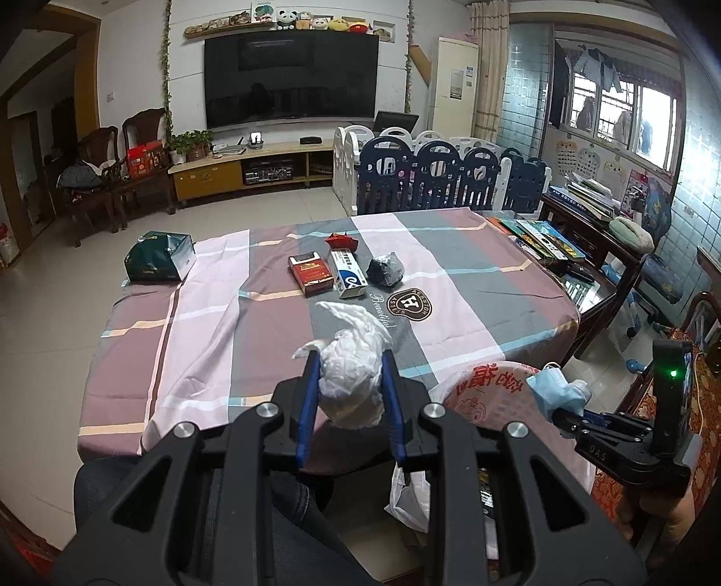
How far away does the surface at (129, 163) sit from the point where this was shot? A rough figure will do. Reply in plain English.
Roughly 1.6 m.
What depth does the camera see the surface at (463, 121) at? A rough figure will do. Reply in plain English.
Estimated at 2.3 m.
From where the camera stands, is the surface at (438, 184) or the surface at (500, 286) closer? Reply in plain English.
The surface at (500, 286) is nearer.
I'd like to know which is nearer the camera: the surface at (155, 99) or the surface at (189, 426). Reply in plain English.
It's the surface at (189, 426).
